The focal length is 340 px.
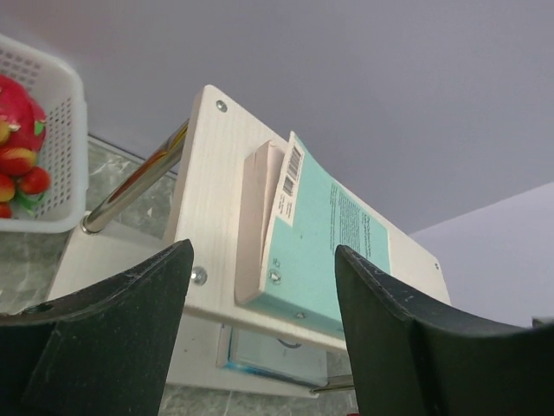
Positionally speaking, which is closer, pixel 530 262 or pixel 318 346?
pixel 318 346

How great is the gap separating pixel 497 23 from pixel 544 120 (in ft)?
0.821

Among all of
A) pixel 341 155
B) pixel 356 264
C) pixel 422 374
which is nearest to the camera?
pixel 422 374

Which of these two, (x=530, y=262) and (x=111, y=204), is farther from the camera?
(x=530, y=262)

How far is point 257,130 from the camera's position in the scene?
0.327 meters

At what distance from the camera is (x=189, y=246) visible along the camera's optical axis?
0.147 m

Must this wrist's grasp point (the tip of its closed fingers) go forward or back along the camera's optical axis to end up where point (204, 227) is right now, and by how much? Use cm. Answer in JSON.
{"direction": "forward", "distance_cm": 8.0}

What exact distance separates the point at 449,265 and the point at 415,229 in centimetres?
13.1

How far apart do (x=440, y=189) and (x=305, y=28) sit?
506mm

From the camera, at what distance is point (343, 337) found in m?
0.286

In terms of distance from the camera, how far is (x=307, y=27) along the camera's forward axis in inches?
17.17

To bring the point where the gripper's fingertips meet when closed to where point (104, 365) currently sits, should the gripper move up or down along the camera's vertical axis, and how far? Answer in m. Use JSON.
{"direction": "down", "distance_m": 0.017}

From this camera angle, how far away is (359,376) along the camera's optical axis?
104 millimetres

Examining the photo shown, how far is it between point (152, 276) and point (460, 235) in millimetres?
896

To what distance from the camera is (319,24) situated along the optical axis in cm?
43.4

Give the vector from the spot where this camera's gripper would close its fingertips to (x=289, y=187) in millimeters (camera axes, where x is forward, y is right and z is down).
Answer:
(109, 16, -35)

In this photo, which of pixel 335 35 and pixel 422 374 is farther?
pixel 335 35

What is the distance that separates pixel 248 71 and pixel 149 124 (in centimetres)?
21.2

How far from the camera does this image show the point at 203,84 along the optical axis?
20.35 inches

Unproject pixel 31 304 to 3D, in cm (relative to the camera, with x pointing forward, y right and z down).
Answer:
(42.9, -31.3, 12.1)

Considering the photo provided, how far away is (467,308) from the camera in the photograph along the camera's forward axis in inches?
30.70

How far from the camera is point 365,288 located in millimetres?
99

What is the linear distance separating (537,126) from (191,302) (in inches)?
26.93

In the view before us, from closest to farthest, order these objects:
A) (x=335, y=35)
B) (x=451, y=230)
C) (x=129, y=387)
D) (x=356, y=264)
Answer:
(x=129, y=387), (x=356, y=264), (x=335, y=35), (x=451, y=230)

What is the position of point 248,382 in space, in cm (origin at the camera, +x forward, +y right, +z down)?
(54.6, -4.5, 27.9)

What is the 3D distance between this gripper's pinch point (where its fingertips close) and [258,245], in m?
0.081

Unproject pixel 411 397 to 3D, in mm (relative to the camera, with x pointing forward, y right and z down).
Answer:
(68, 28, 38)
